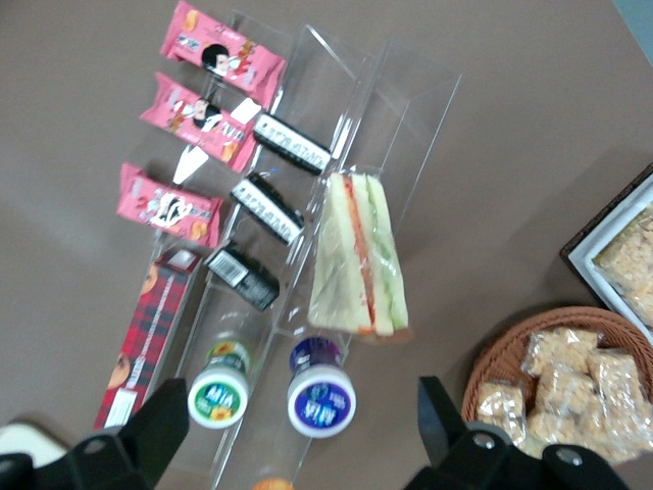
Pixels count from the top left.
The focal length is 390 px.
In gripper-forward terms, how far away is the sandwich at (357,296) from the tips? -> 13.1 cm
can u tell if the sandwich is left or right of gripper -> right
